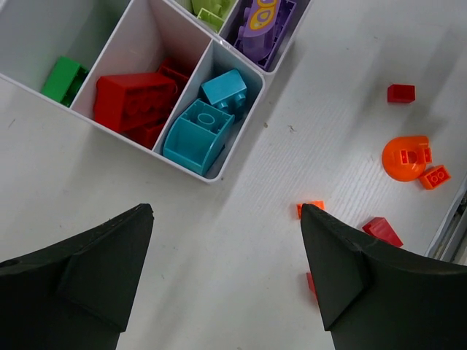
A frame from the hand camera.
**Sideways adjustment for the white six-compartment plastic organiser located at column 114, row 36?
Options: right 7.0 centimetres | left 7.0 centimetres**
left 7.0 centimetres

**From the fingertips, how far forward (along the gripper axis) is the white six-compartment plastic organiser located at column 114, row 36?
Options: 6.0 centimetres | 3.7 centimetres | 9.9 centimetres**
9.9 centimetres

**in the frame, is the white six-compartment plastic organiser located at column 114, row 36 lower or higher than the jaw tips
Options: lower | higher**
higher

